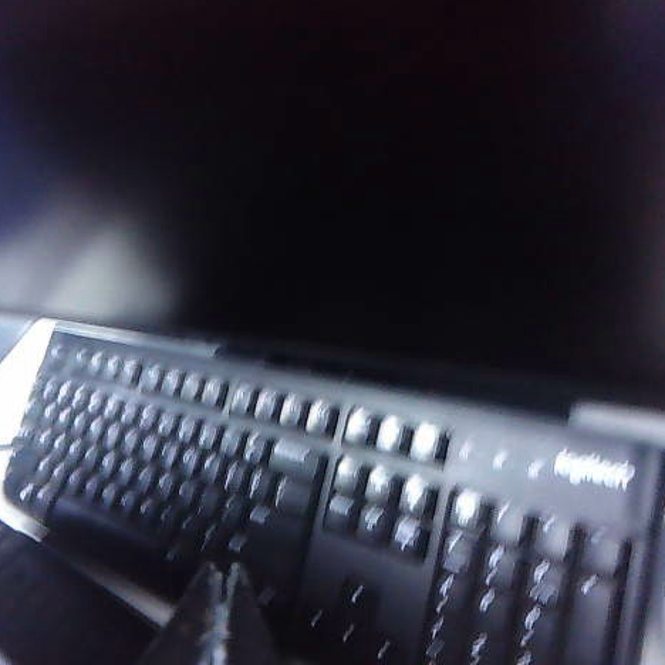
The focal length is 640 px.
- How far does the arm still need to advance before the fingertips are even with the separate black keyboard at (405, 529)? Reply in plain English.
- Approximately 6.4 inches.
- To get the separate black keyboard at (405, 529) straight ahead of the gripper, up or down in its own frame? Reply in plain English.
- Shift down.
